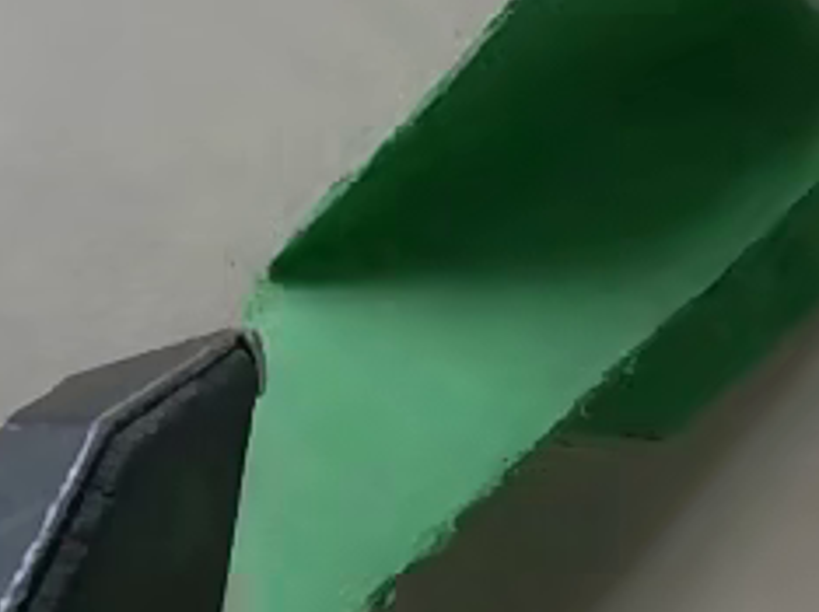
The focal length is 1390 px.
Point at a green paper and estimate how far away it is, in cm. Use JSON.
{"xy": [663, 155], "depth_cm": 19.2}
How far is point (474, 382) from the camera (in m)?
0.159
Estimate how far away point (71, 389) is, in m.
0.083
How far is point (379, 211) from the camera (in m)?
0.168
